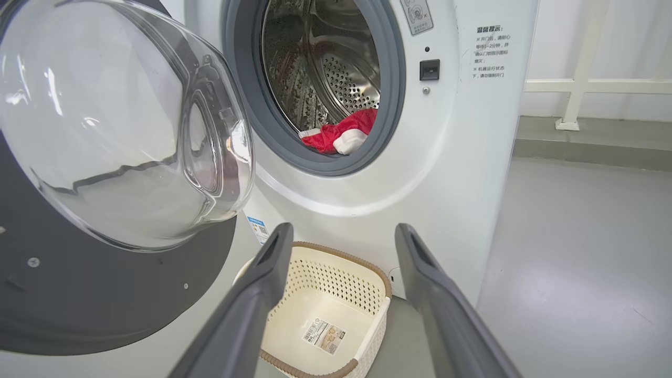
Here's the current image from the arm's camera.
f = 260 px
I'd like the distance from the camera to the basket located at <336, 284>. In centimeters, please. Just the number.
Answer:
61.3
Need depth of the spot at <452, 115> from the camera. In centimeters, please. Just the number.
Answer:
30.4
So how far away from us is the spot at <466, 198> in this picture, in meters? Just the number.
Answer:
0.351
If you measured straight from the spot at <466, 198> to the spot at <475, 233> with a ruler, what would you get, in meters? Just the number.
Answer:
0.062
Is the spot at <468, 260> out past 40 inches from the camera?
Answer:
no
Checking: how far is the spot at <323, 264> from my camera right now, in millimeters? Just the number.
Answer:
603
